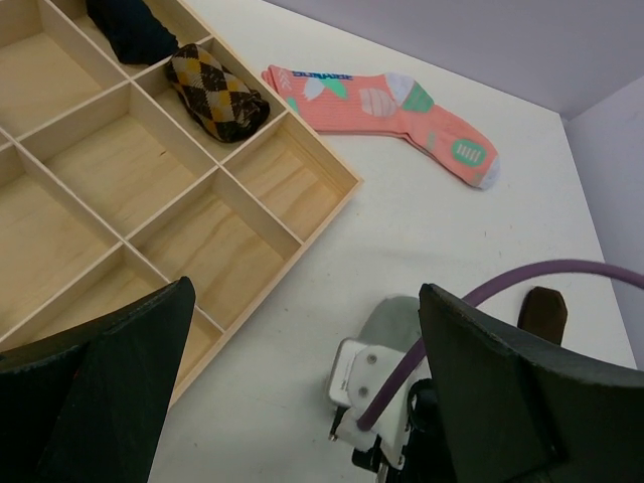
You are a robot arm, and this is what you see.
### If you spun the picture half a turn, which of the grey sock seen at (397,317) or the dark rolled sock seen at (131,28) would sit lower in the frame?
the dark rolled sock

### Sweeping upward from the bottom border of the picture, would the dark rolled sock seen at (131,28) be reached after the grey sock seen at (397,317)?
yes

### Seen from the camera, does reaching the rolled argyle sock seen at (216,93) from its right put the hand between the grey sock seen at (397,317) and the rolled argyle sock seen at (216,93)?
yes

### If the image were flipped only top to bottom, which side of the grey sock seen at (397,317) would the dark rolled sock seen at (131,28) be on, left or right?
left

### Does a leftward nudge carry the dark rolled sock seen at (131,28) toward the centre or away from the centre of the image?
away from the centre

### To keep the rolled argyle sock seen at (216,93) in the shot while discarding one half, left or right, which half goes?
right

